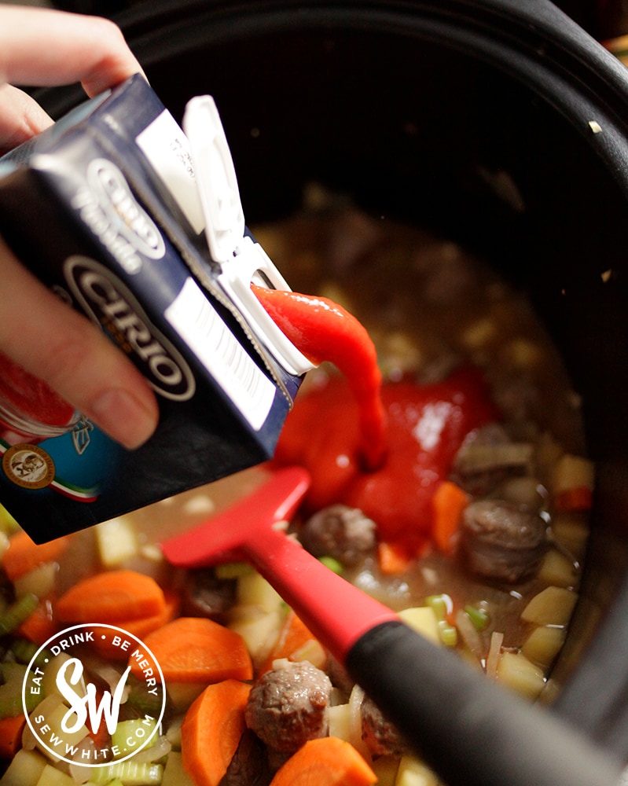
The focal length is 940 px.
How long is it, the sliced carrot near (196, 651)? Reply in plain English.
The maximum extent of the sliced carrot near (196, 651) is roughly 36 millimeters.

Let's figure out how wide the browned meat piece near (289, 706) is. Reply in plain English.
A grasp on the browned meat piece near (289, 706) requires a jaw opening of about 26 millimeters.

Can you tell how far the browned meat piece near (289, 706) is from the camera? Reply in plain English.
The camera sees the browned meat piece near (289, 706) at a depth of 265 millimeters.

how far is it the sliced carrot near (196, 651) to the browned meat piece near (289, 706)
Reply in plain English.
The vector from the sliced carrot near (196, 651) to the browned meat piece near (289, 706) has a length of 38 millimeters.

